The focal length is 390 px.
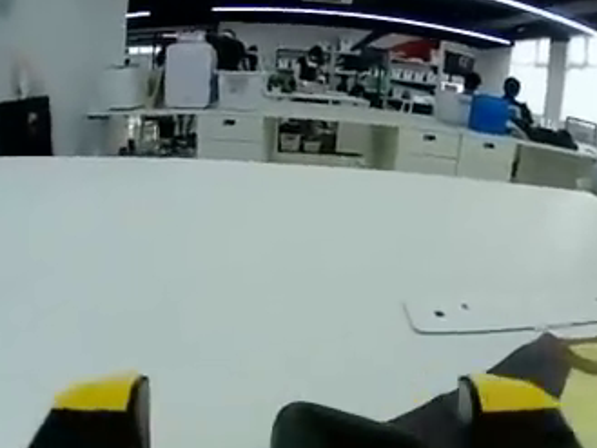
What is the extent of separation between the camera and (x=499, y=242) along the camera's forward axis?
515mm

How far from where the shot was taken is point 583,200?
78.2cm

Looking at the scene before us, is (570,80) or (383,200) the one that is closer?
(383,200)

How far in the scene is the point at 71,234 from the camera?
1.569ft

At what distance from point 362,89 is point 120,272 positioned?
5295mm

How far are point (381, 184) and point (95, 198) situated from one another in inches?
22.37

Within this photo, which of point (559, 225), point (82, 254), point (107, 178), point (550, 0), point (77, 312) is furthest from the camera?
point (550, 0)

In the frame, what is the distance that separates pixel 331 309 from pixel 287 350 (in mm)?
72

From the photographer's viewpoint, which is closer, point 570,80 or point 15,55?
point 15,55

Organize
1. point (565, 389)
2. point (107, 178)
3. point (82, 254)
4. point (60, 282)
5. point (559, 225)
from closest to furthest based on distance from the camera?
point (565, 389) < point (60, 282) < point (82, 254) < point (559, 225) < point (107, 178)

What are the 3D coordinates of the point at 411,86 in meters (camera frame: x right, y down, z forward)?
(1.635, -2.003, 5.155)

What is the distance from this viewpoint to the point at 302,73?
17.114 feet

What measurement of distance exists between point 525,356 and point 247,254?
1.057ft

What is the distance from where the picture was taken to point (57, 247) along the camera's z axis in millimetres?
436

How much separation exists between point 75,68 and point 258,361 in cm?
255.8

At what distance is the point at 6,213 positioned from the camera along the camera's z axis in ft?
1.78

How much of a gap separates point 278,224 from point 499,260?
31.4 cm

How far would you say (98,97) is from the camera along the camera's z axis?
2.05 metres

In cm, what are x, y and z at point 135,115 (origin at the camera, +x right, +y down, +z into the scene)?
(-97.2, -64.5, 207.0)

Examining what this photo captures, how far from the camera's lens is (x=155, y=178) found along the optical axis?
2.472 ft

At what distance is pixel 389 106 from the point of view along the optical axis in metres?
5.01

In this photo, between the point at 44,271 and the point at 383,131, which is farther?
the point at 383,131

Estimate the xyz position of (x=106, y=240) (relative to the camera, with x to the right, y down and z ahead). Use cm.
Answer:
(-25.7, 2.2, 46.6)
